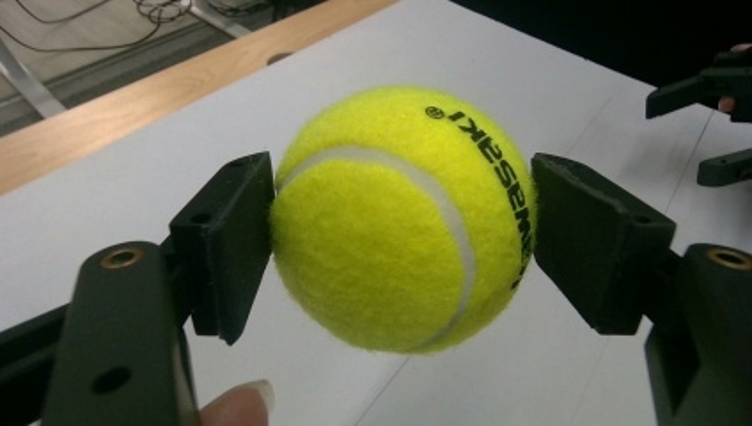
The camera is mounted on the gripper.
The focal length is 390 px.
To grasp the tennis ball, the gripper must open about 0.066 m.
